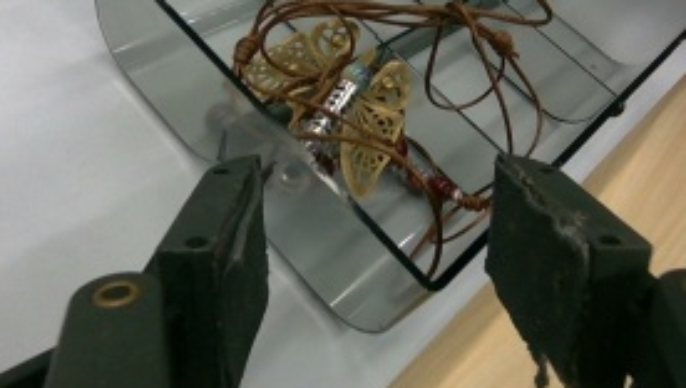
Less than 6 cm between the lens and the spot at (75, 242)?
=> nope
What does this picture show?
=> Two dark gripper jaws are positioned near a clear container holding a brown cord with gold butterfly-like wings and a silver-coloured cylinder.
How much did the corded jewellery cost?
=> Can't tell from the photo
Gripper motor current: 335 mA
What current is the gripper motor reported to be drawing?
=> 335 mA
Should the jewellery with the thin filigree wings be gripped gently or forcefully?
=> Gently
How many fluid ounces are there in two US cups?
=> 16 fluid ounces
